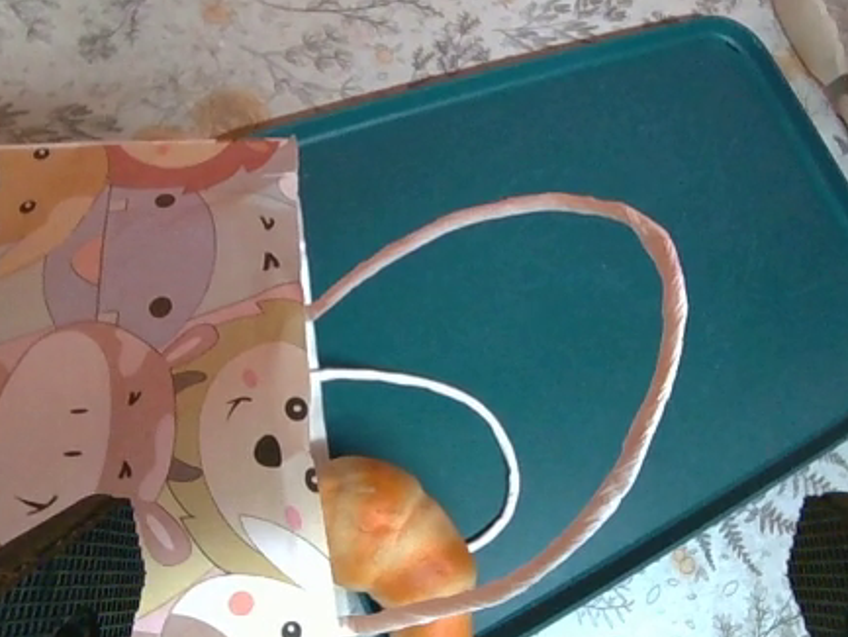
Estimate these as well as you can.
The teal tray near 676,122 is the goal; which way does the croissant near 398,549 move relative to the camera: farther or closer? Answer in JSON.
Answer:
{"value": "farther"}
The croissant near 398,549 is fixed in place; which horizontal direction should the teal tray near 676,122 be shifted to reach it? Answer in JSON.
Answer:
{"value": "left"}
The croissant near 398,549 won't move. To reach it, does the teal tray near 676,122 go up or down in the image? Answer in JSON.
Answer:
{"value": "down"}
